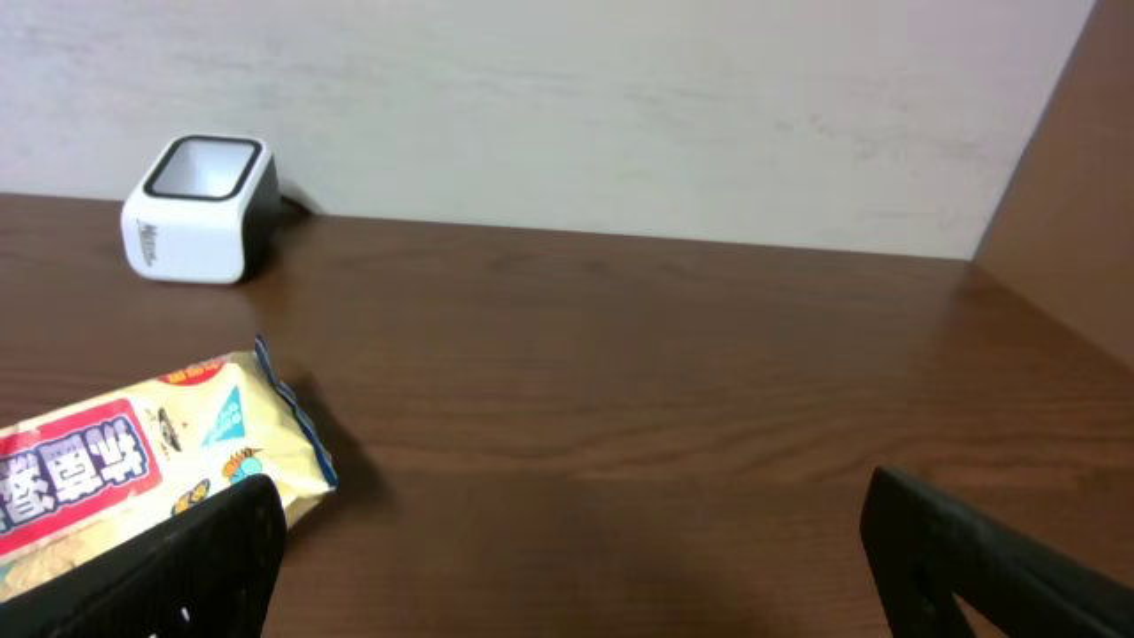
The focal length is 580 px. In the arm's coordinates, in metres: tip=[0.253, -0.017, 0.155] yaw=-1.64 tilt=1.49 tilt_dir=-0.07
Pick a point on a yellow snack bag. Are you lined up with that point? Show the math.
Yellow snack bag: at (124, 458)
Going straight down, the gripper lands: below the picture
Gap right in the picture: about -0.172 m
Gap up in the picture: about 0.106 m
Picture right, in the arm's axes = (cos(yaw), sin(yaw)) = (cos(-1.64), sin(-1.64)) = (-0.069, -0.998)
Picture up, in the arm's axes = (-sin(yaw), cos(yaw)) = (0.998, -0.069)
Move = gap right * picture right + gap up * picture up = -0.172 * (-0.069, -0.998) + 0.106 * (0.998, -0.069) = (0.118, 0.164) m
New position = tip + move = (0.253, -0.017) + (0.118, 0.164) = (0.371, 0.147) m
Length of the move = sqrt(0.118^2 + 0.164^2) = 0.202 m
Lined up (within 0.02 m)? 0.202 >= 0.02, so no
